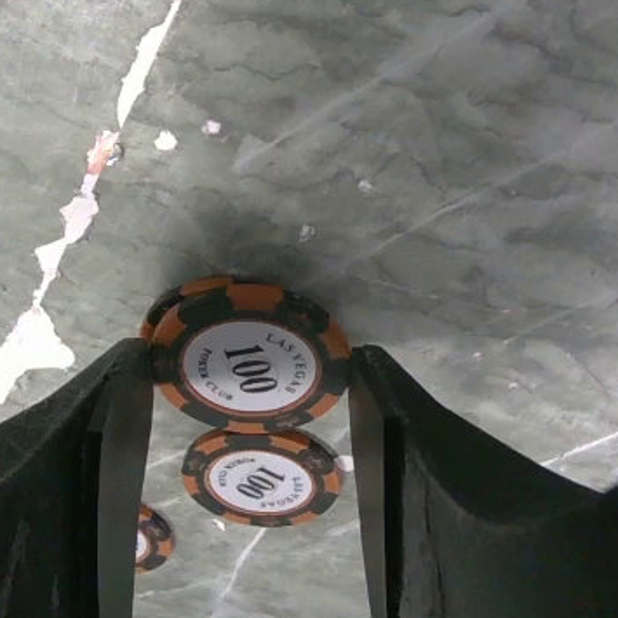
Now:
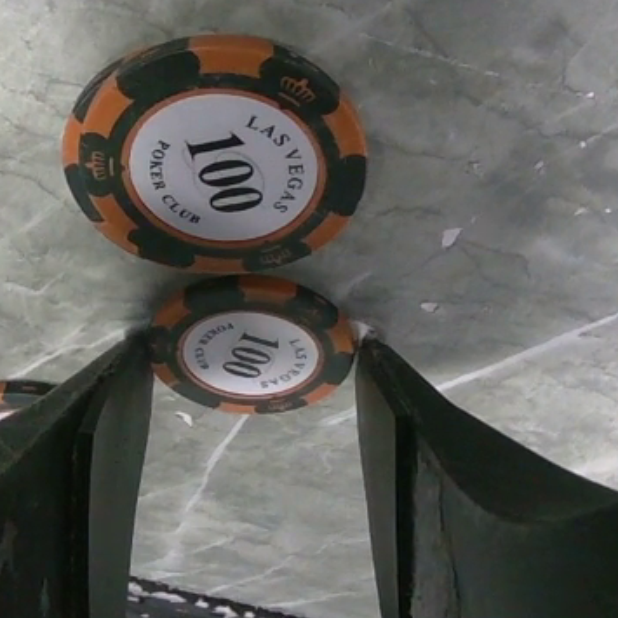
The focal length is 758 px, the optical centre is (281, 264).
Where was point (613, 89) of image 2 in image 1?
[522, 307]
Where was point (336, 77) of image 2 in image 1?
[327, 303]
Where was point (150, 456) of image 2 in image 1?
[189, 555]
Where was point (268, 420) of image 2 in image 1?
[285, 530]
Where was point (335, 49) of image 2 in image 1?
[324, 279]
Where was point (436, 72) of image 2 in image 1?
[395, 294]
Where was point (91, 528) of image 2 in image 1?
on the gripper
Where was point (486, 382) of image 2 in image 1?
hidden
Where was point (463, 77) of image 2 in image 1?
[414, 298]
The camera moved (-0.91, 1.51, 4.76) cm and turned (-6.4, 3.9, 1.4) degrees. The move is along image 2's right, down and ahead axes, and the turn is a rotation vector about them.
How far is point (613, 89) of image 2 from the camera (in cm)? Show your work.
In image 1: (522, 307)
Lens distortion: small
With the camera's turn undone = (522, 307) rotated by (6.4, -3.9, -1.4) degrees = (466, 217)
Shift in x = 466 - 613 = -147 px
Pixels from centre = 466 - 281 = 185 px
Depth = (focal length · move right - pixels from centre · move ahead) / shift = (758 · (-0.91) - 185 · 4.76) / (-147) = (-689.78 - 880.6) / (-147) = -1570.38 / (-147) = 10.7 cm
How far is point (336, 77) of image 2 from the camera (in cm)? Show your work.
In image 1: (327, 303)
Lens distortion: small
With the camera's turn undone = (327, 303) rotated by (6.4, -3.9, -1.4) degrees = (275, 218)
Shift in y = 218 - 77 = 141 px
Pixels from centre = 218 - 264 = -46 px
Depth = (focal length · move down - pixels from centre · move ahead) / shift = (758 · 1.51 - (-46) · 4.76) / 141 = (1144.58 - (-218.96)) / 141 = 1363.54 / 141 = 9.7 cm
